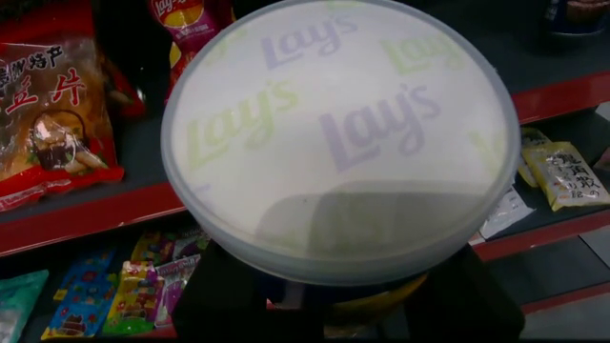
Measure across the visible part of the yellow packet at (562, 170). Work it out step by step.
True size ≈ 17.7 cm
Edges: (548, 143), (582, 205)
Size in the image = sqrt((582 - 548)^2 + (205 - 143)^2) = 71 px
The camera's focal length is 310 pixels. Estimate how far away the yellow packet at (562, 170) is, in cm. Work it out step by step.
Depth = focal length * true size / size in the image = 310 * 17.7 / 71 = 77.3 cm
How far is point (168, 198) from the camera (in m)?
0.344
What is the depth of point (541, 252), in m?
1.020
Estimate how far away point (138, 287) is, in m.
0.712
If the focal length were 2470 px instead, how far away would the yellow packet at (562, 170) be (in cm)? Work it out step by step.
Depth = focal length * true size / size in the image = 2470 * 17.7 / 71 = 615.8 cm
